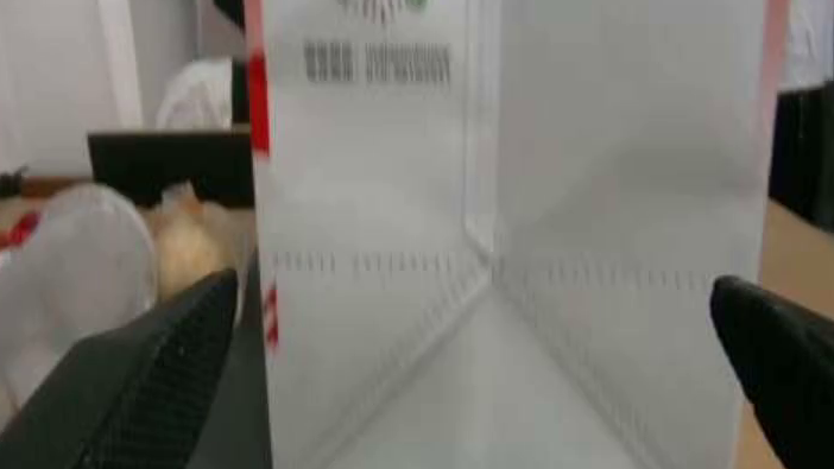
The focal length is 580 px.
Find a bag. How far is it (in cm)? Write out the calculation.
Location: (517, 33)
Opposite edges: (257, 198), (764, 198)
Size in pixels = 764 - 257 = 507 px
Physical size ≈ 18.8 cm
Depth = focal length × physical size / size in pixels = 580 × 18.8 / 507 = 21.5 cm
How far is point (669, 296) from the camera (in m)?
0.214
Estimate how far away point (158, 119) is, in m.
0.766
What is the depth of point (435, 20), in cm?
20.9
